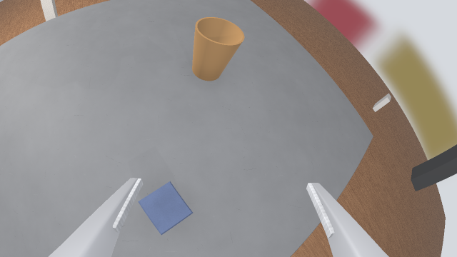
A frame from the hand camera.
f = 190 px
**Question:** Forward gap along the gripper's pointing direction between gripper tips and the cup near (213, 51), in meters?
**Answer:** 0.209 meters

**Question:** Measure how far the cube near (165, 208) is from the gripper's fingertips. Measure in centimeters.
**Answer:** 11.5 centimeters

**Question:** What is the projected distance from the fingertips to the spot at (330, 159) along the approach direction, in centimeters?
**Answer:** 20.6 centimeters

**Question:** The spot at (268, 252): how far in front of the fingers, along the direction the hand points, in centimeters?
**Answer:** 5.3 centimeters

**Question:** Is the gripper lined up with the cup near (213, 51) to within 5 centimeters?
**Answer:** no

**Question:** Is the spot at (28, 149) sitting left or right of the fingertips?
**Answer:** left

